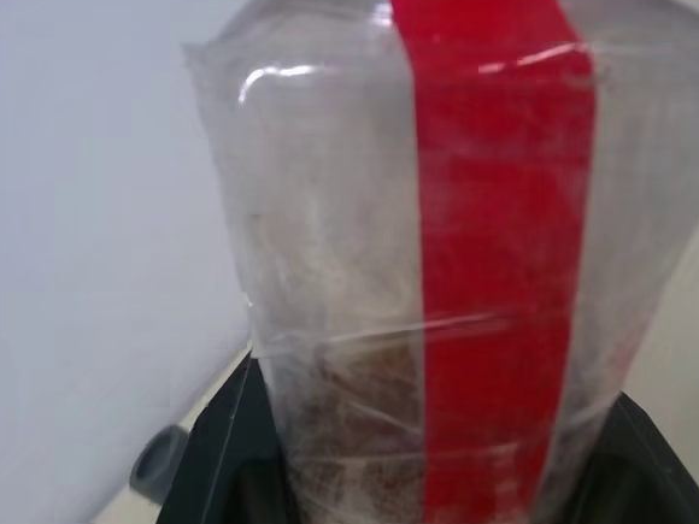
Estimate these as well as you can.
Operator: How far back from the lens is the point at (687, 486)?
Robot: 0.061 meters
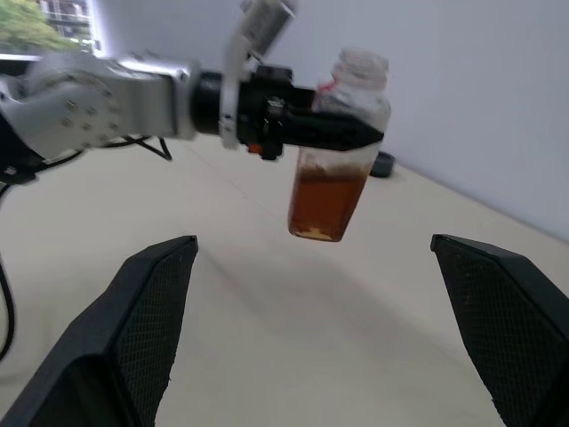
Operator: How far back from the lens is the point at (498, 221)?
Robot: 0.574 meters
